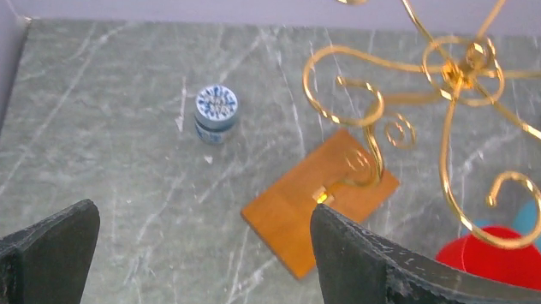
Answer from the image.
do i go right to grab the gold rack near x=460, y=73? (yes/no)
yes
Looking at this frame, how far are the fingertips from the small blue-lidded jar near x=216, y=101? Answer in a sentence.
The straight-line distance between the gripper tips and the small blue-lidded jar near x=216, y=101 is 0.39 meters.
How far in front of the tool tip does the gold rack near x=460, y=73 sit along the gripper's pointing direction, ignoring sideways offset? Answer in a sentence.
Projected onto the approach axis, the distance from the fingertips to the gold rack near x=460, y=73 comes to 0.13 meters.
